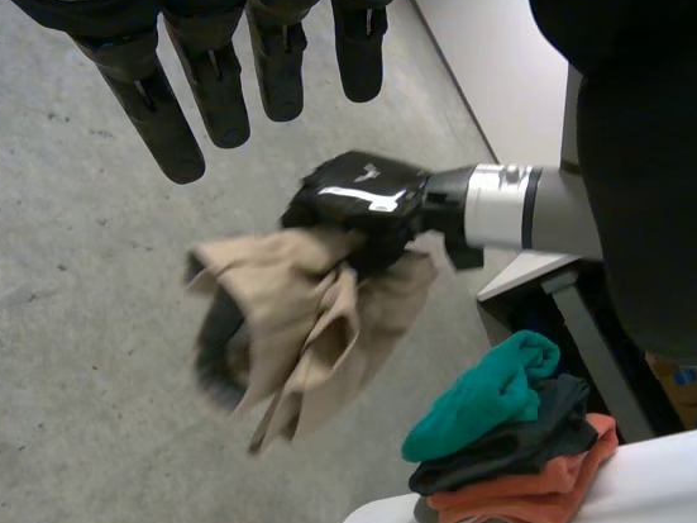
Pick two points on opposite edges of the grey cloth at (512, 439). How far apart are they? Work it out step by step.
True size: about 25.1 cm
Opposite edges: (409, 486), (586, 406)
Size in the image = sqrt((586 - 409)^2 + (486 - 406)^2) = 194 px
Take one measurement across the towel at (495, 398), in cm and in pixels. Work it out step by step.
True size: about 22.9 cm
Opposite edges: (425, 460), (556, 347)
Size in the image = sqrt((556 - 425)^2 + (460 - 347)^2) = 173 px
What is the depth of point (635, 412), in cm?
164.0
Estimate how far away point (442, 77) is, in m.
2.537
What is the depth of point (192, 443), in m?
0.755
